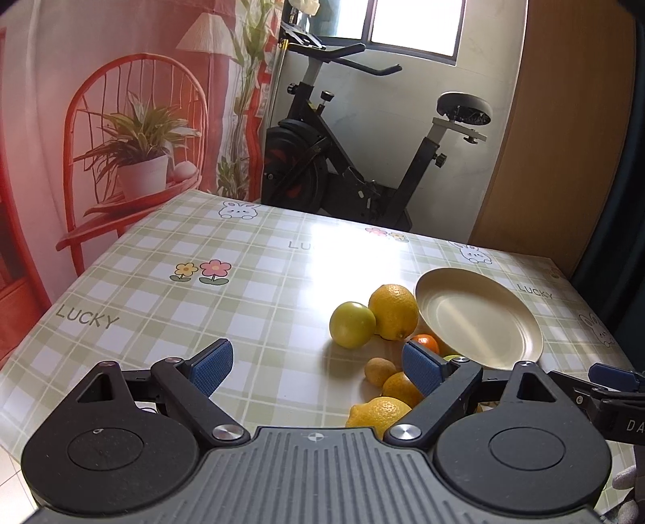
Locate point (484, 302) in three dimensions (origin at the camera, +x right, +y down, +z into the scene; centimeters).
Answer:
(24.8, 4.4, 39.5)

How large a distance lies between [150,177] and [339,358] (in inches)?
22.90

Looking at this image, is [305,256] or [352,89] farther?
[352,89]

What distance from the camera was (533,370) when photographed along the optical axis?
3.07 inches

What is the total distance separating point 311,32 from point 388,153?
2.858 feet

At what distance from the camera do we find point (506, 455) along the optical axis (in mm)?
45

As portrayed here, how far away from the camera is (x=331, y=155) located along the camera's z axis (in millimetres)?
1175

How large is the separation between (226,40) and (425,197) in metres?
1.15

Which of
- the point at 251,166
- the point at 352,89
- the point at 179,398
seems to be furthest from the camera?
the point at 352,89

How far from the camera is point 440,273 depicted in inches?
16.07

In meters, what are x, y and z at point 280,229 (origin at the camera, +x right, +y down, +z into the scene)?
(-0.059, -0.070, 0.498)

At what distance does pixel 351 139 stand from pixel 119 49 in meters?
1.19

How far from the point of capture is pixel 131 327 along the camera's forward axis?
27.4 centimetres

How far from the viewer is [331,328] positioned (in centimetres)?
29.4

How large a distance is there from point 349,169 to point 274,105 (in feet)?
2.67

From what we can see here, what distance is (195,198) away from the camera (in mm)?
567

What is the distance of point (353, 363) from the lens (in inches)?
11.35

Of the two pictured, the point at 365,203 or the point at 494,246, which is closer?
the point at 494,246

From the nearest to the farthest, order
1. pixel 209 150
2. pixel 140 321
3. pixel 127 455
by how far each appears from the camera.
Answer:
pixel 127 455, pixel 140 321, pixel 209 150

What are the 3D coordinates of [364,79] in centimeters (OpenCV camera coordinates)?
(23.0, -91.2, 120.6)

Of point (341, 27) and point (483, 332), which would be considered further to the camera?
point (341, 27)

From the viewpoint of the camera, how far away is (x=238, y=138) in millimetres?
992

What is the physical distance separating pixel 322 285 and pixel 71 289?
13.28 inches
